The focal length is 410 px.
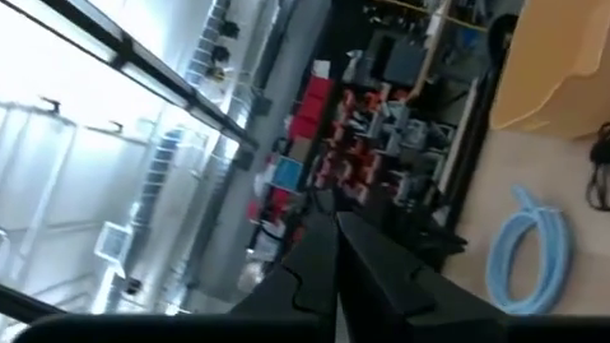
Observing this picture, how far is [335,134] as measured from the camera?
2453 millimetres

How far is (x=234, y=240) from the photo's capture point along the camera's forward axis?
4814 millimetres

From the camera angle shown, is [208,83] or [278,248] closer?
[278,248]

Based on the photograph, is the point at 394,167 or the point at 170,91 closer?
the point at 394,167

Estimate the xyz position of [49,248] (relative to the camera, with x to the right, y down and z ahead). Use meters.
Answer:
(-2.333, 0.696, 3.670)

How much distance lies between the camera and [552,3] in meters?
0.49

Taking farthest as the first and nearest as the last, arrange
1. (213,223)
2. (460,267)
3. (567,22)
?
(213,223) → (460,267) → (567,22)

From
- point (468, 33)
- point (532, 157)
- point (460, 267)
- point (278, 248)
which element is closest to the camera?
point (532, 157)

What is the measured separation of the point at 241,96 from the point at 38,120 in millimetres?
2101

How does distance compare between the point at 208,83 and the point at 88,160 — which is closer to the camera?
the point at 88,160

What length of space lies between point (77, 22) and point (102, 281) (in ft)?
10.96

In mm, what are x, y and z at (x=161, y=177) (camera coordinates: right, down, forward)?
(-1598, 70, 4510)

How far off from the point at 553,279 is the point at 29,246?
4055mm

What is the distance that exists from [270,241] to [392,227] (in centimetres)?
251.3

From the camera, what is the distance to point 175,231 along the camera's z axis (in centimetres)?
469.3

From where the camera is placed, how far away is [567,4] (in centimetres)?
48.2

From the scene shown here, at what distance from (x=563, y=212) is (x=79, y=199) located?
4.13m

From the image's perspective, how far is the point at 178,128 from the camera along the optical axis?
14.842ft

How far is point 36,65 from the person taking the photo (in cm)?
299.6

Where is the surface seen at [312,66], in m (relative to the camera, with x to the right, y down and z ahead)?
(0.085, -1.237, 4.842)

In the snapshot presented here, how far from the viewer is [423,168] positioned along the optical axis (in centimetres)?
245.6

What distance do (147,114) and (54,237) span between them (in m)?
1.47

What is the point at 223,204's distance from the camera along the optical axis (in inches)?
189.36
